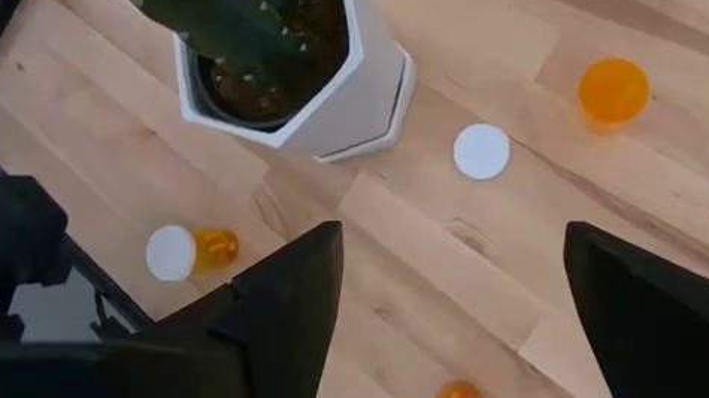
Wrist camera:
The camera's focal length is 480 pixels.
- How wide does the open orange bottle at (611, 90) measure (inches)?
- ~1.8 in
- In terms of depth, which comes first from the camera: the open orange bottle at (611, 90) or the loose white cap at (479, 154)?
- the open orange bottle
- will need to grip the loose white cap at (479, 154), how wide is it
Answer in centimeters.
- ~4.7 cm
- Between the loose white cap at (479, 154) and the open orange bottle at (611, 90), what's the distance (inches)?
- ~4.7 in
